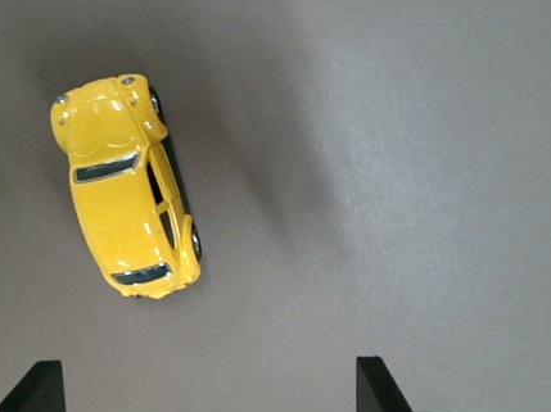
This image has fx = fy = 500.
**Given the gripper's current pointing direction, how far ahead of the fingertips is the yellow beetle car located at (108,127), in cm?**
5.4 cm

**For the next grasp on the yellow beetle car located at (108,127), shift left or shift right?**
left

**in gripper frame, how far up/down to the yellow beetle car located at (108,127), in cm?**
7.8 cm up

